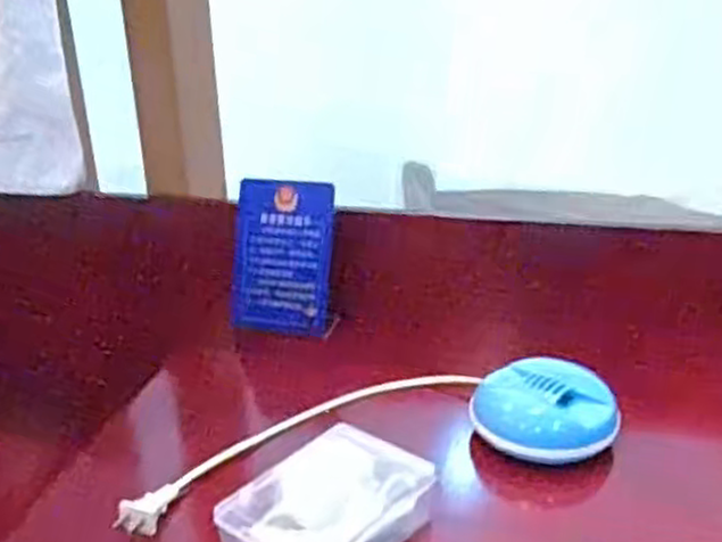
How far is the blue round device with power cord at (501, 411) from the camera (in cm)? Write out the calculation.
Endpoints: (122, 500), (620, 414)
True size ≈ 40.0 cm
Size in pixels = √((620 − 122)² + (500 − 414)²) = 505 px
Focal length ≈ 850 px
Depth = focal length × true size ÷ size in pixels = 850 × 40.0 ÷ 505 = 67.3 cm
